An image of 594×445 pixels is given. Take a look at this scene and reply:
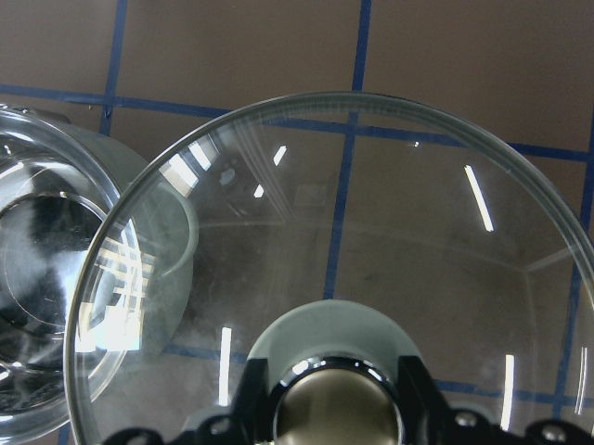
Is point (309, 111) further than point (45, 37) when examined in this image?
No

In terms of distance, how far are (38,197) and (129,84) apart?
138 millimetres

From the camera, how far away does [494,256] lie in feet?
1.253

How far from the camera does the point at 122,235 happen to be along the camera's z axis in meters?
0.217

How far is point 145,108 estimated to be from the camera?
42.4 centimetres

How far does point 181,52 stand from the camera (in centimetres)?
42.3

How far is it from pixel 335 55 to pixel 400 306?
25.3cm

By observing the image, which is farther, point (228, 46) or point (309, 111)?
point (228, 46)

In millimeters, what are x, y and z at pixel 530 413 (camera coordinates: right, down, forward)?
(218, 186, 408)

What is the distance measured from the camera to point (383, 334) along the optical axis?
0.516ft

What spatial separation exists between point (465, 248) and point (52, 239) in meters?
0.374

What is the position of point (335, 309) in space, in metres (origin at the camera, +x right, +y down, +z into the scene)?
(0.012, 0.034, 0.162)

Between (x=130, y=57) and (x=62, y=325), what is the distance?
263 millimetres

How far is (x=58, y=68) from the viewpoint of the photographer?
1.398 feet

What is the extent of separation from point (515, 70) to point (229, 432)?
0.429 m

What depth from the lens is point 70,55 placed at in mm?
426

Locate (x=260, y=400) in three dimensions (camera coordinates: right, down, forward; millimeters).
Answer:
(-13, 53, 127)

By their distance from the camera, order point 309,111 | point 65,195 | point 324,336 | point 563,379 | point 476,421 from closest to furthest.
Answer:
point 476,421 → point 324,336 → point 309,111 → point 65,195 → point 563,379

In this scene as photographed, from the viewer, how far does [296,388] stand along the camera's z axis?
0.444 ft

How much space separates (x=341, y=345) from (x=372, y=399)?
0.96 inches

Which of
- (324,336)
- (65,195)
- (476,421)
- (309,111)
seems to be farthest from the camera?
(65,195)

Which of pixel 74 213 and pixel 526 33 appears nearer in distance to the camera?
pixel 74 213

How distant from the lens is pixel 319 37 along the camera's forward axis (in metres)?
0.420
